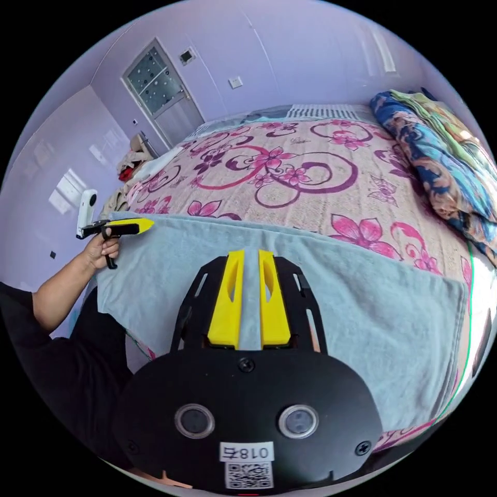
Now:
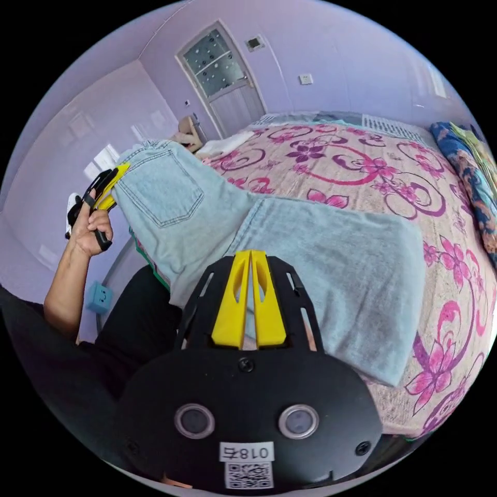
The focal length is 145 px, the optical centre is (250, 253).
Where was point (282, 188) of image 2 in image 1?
[175, 204]
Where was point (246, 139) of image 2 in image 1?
[174, 155]
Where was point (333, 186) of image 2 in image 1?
[212, 192]
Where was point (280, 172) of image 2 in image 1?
[181, 188]
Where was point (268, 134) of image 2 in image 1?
[192, 147]
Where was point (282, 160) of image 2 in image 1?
[189, 174]
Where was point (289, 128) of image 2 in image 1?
[212, 136]
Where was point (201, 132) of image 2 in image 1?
[151, 148]
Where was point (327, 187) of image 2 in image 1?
[206, 195]
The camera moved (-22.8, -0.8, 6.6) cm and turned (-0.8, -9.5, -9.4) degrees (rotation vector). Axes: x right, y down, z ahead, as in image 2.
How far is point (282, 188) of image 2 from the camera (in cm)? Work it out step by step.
Match in image 1: (175, 204)
Lens distortion: too large to triangulate
Depth by eye ≈ 37.9 cm
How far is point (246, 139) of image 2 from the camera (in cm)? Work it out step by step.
Match in image 1: (174, 155)
Lens distortion: too large to triangulate
Depth by eye ≈ 72.8 cm
